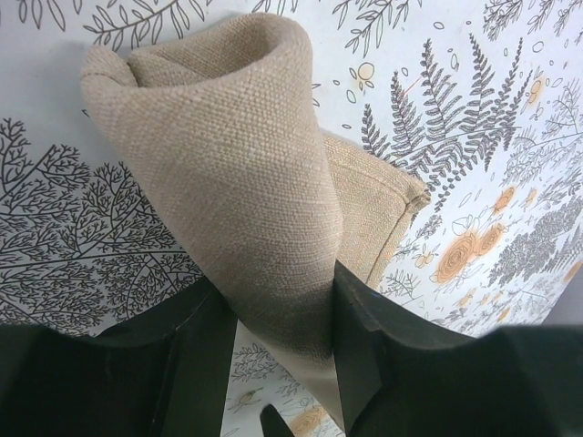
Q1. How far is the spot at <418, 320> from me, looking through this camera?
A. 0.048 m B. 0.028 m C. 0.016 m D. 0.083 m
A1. D

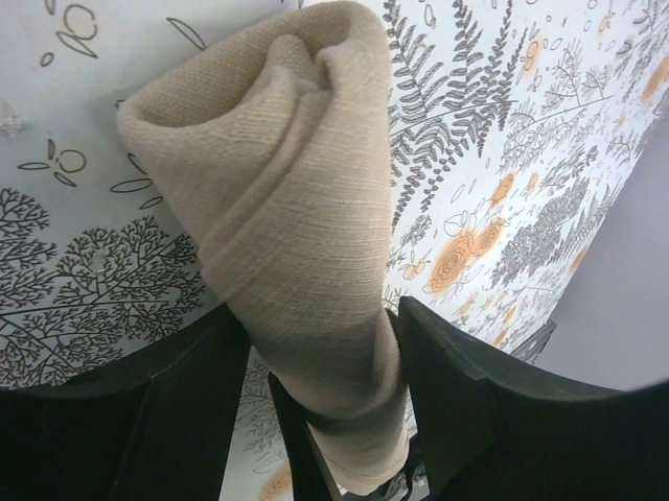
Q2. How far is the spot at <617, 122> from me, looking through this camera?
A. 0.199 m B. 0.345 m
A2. B

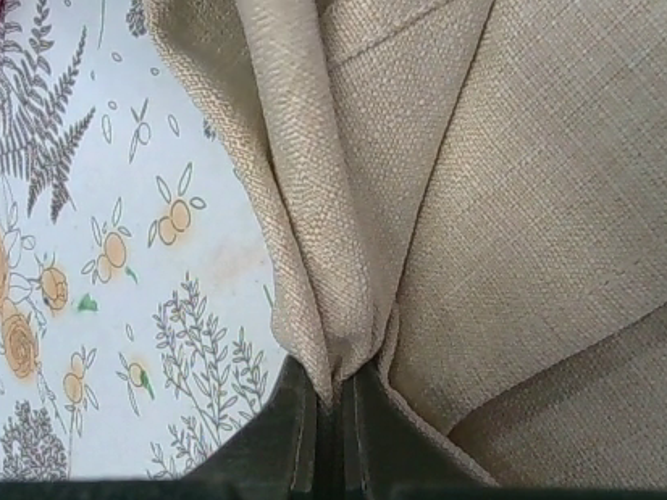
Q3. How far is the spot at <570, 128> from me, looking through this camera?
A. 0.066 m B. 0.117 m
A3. B

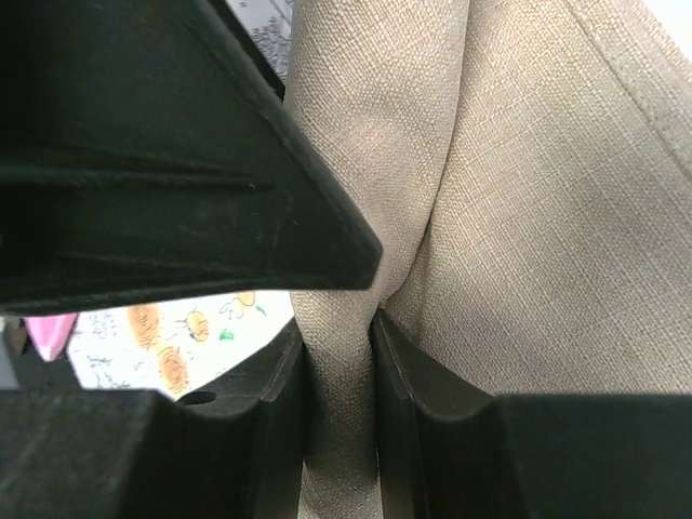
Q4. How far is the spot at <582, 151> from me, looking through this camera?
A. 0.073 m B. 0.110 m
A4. B

